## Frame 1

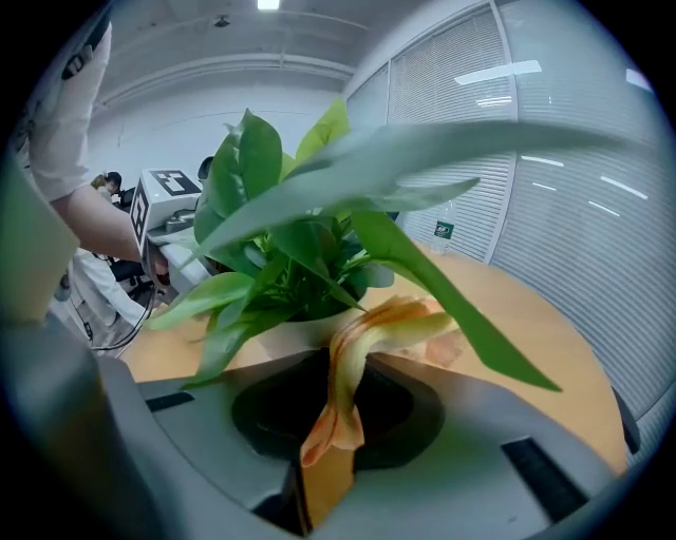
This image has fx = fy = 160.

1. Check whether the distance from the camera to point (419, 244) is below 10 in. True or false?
false
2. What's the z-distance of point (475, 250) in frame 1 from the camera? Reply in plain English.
Estimated at 26.8 in.
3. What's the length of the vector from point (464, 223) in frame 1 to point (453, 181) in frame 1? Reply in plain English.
9.9 in
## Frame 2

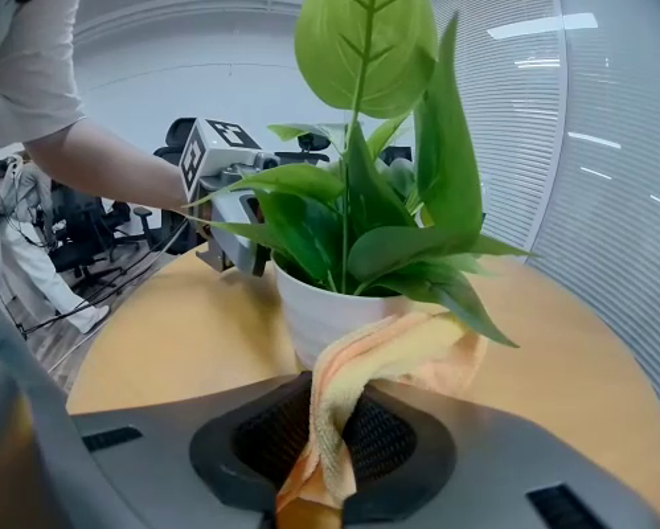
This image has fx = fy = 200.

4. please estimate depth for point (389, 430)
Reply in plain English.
Around 2.4 in.
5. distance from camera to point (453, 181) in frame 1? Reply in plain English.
It's 29.1 in away.
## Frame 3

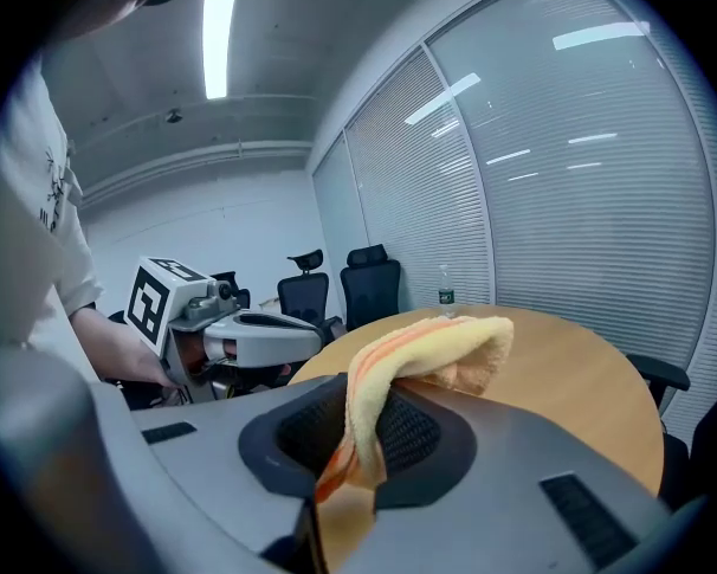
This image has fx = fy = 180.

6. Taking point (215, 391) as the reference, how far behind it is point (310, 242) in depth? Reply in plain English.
100.8 in.
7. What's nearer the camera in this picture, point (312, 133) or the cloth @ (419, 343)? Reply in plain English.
The cloth @ (419, 343), I think.
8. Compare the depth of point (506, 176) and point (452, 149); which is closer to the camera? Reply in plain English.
Point (506, 176) is closest.
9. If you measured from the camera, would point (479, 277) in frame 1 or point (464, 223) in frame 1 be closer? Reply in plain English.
Closer: point (479, 277) in frame 1
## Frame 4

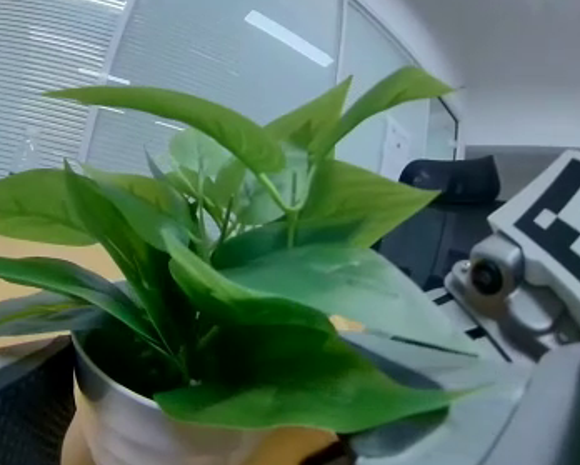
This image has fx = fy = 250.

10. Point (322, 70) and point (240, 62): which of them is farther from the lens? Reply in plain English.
It's point (322, 70).
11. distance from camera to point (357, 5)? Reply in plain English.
It's about 56.6 in away.
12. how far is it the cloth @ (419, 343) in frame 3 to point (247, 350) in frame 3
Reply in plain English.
roughly 4.6 in
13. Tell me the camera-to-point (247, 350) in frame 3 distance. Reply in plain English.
About 4.5 in from the camera.
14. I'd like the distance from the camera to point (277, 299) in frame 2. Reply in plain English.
It's roughly 9.7 in from the lens.
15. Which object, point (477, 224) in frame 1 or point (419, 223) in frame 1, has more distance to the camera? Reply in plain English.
My answer is point (419, 223) in frame 1.
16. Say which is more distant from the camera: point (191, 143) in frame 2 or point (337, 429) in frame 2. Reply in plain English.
Probably point (191, 143) in frame 2.
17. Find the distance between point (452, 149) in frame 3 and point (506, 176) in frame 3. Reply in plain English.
About 13.9 in, straight-line.
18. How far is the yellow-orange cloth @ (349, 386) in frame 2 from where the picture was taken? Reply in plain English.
It's about 3.3 in away.
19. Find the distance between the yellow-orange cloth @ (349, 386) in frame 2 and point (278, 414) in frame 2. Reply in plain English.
Close to 1.4 in.
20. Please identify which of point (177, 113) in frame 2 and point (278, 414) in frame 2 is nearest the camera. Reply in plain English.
Point (278, 414) in frame 2, by the look of it.
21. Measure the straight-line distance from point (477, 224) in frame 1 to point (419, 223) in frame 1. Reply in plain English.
It comes to 16.5 in.
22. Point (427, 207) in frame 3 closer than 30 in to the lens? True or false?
false
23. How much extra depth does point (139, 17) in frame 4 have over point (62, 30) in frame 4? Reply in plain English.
Estimated 6.6 in.
